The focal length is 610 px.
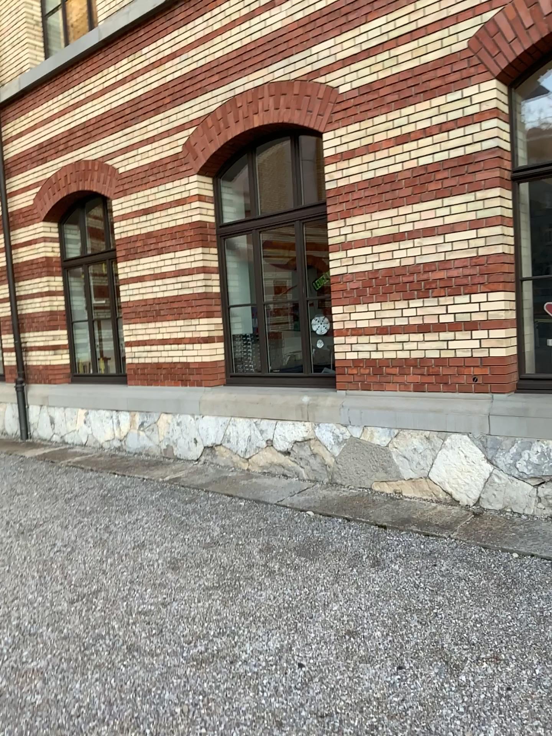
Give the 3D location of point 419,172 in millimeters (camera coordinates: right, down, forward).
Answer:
(1183, -1529, 4988)

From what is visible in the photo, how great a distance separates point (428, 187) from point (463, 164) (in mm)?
315

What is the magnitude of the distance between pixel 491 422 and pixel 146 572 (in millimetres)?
2737

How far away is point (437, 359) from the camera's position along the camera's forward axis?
16.3 feet

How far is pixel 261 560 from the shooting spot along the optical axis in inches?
161

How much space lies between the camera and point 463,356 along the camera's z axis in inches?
189

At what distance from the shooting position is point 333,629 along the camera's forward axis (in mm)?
3107

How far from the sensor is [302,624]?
3.19 m

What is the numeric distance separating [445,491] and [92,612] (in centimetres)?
281

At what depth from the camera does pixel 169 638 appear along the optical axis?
3.17 metres

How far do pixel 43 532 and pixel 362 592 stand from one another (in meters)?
2.80

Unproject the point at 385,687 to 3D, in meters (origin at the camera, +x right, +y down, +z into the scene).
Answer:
(0.47, 1.40, 2.61)

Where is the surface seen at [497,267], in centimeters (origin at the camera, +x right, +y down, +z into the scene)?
(168, -70, 462)

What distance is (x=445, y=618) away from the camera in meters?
3.14

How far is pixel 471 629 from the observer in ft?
9.88

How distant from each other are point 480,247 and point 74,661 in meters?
3.87

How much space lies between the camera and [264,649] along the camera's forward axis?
2973mm
